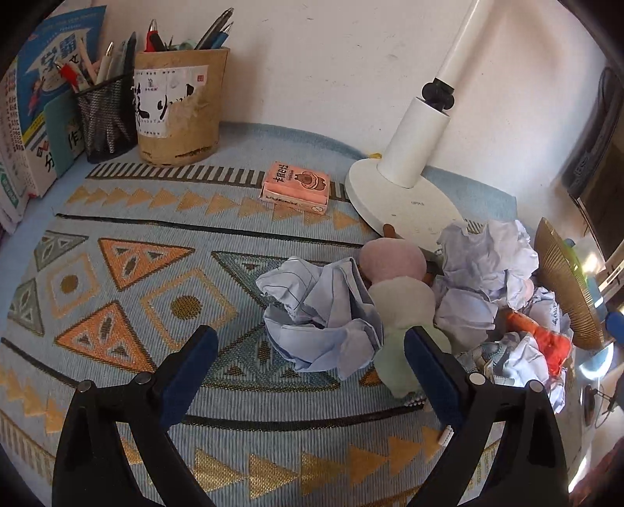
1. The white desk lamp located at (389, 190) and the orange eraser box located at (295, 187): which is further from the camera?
The white desk lamp is the more distant one.
